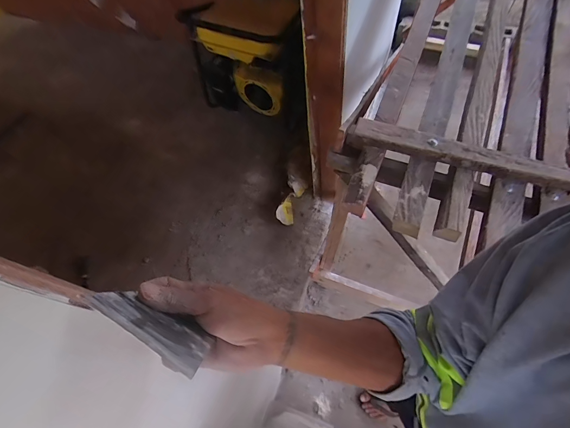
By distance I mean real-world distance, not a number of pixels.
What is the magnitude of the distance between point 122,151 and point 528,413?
2.490m

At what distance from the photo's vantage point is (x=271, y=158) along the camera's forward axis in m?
1.793

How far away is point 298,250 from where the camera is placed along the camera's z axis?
1.540 meters

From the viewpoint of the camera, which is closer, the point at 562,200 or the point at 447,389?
the point at 447,389

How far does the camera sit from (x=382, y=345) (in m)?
0.355

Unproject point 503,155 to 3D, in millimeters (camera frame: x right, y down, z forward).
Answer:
(422, -113, 613)

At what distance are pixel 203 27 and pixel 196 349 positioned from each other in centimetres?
144.9

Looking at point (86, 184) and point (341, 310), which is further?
point (86, 184)

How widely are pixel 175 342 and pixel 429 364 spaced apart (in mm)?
284

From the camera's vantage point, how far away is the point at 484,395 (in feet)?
0.999

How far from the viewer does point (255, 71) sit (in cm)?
152.7

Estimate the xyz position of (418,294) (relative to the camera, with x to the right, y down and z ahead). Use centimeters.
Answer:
(61.4, 36.7, 145.2)

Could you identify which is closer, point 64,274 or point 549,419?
point 549,419

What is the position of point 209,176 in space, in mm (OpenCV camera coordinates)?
(-425, -208, 1774)

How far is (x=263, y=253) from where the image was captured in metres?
1.541

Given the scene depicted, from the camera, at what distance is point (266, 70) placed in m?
1.493

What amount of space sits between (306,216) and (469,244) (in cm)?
72.7

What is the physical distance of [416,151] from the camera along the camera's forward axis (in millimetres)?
639

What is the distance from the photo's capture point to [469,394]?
0.315 metres

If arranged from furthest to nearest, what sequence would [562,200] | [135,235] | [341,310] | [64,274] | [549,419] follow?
[64,274] > [135,235] > [341,310] > [562,200] > [549,419]

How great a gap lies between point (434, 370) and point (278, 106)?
145.7 centimetres

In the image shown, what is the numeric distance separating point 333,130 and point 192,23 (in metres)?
0.860

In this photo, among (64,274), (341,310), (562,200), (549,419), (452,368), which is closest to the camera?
(549,419)
